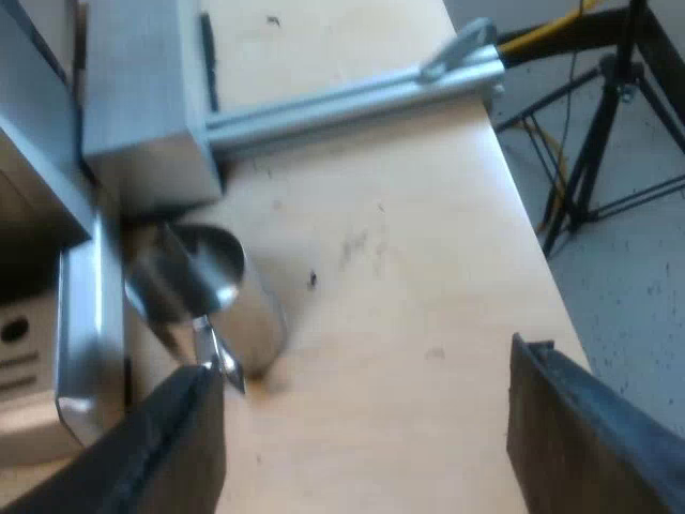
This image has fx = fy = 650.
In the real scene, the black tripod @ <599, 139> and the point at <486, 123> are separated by 64.0cm, point to point.
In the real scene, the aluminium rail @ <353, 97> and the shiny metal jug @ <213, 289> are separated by 20.6cm, point to point.
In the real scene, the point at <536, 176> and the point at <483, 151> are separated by 106.8cm, point to point.
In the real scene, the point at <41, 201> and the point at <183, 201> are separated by 12.1cm, point to point.
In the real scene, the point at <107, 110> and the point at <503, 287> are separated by 31.3cm, point to point.
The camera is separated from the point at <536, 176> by 152.7cm.
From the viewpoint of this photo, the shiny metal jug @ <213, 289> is 42.4cm away.
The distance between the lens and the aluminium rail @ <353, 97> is 53.0cm.
